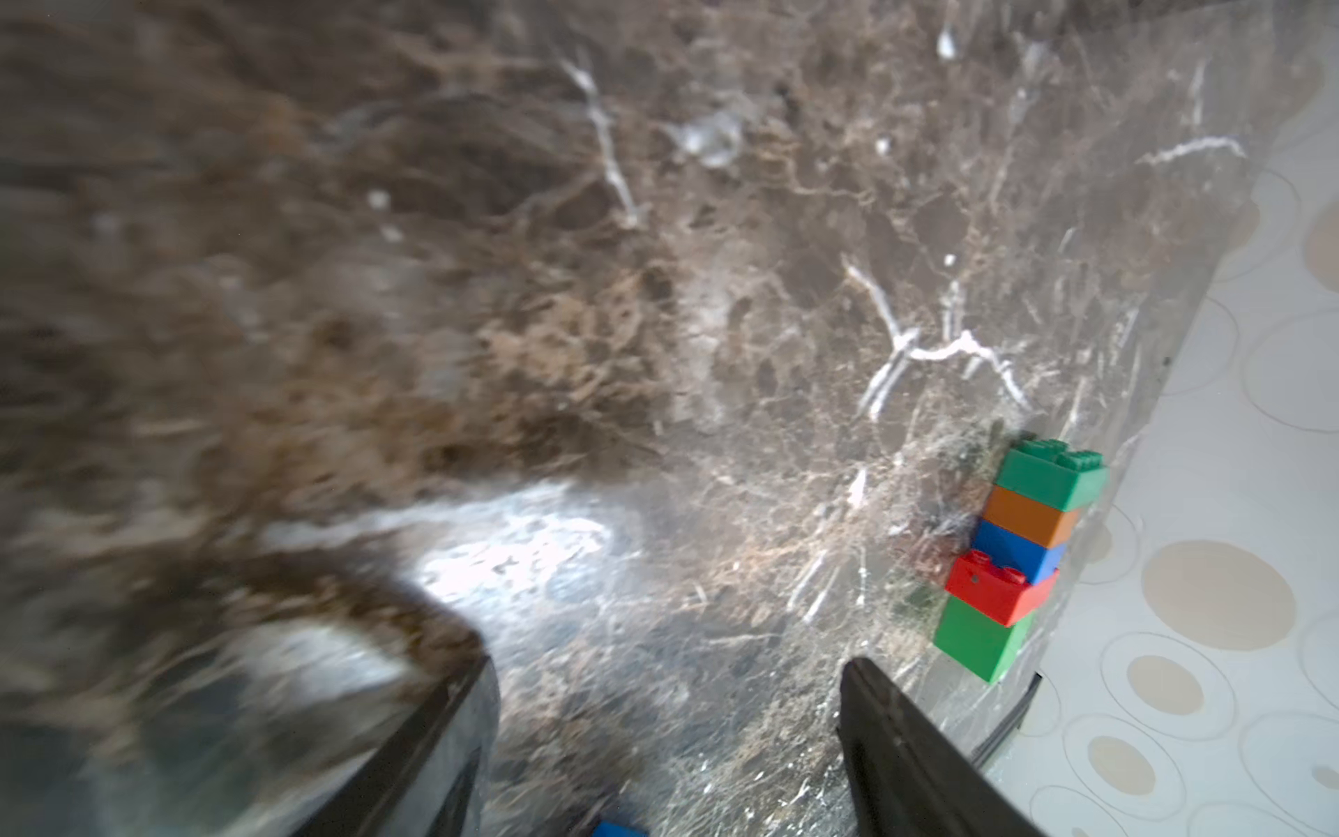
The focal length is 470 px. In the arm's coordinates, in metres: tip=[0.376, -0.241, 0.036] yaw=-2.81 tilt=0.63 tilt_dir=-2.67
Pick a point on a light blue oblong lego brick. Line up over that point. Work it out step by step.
Light blue oblong lego brick: at (1011, 550)
Spot straight below the gripper: (606, 610)
Error right in the picture: about 0.226 m
Error up in the picture: about -0.071 m, ignoring height (the point only appears above the landing spot because of the viewpoint)
Picture right, in the arm's axes = (cos(yaw), sin(yaw)) = (cos(-2.81), sin(-2.81)) = (-0.946, -0.326)
Picture up, in the arm's axes = (-sin(yaw), cos(yaw)) = (0.326, -0.946)
Move = error right * picture right + error up * picture up = 0.226 * (-0.946, -0.326) + (-0.071) * (0.326, -0.946) = (-0.237, -0.007) m
Goal = tip + move = (0.376, -0.241) + (-0.237, -0.007) = (0.139, -0.248) m
Distance to move = sqrt((-0.237)^2 + (-0.007)^2) = 0.237 m
Lined up before the move (within 0.02 m)? 0.237 >= 0.02, so no
